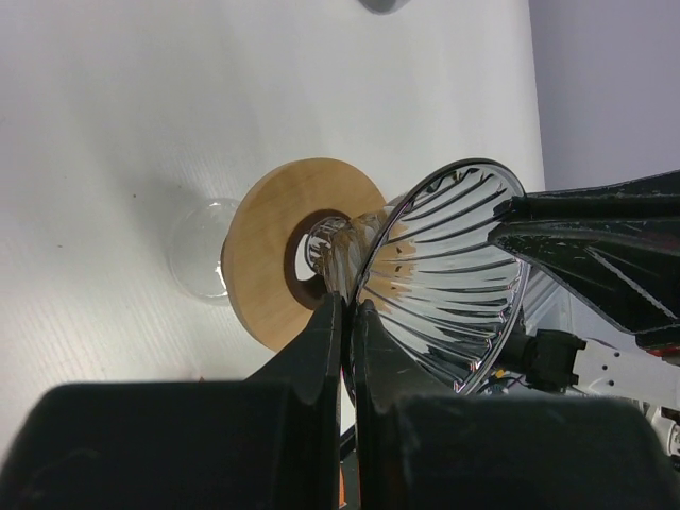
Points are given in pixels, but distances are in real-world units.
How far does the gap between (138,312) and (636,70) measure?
2.547 ft

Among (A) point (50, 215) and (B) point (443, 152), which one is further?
(B) point (443, 152)

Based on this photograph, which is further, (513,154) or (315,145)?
(513,154)

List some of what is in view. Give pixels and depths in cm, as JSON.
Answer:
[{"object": "wooden collar", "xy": [266, 244], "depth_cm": 21.9}]

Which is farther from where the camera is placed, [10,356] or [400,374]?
[10,356]

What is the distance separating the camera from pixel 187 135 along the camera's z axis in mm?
327

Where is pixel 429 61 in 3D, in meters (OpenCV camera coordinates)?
(0.106, -0.244, 0.518)

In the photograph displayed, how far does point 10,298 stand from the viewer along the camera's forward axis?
0.857 feet

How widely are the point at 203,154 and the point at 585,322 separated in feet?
2.846

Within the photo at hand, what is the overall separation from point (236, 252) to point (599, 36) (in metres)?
0.738

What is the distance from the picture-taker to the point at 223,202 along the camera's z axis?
0.352m

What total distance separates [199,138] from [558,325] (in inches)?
31.68

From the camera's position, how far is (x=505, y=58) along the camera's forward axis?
638mm

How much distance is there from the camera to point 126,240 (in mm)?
304

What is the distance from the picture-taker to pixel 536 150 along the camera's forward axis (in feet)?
2.399

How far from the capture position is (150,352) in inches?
12.69

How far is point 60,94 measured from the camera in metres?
0.269

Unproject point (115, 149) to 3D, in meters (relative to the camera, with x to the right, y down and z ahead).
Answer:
(-0.164, -0.076, 0.294)
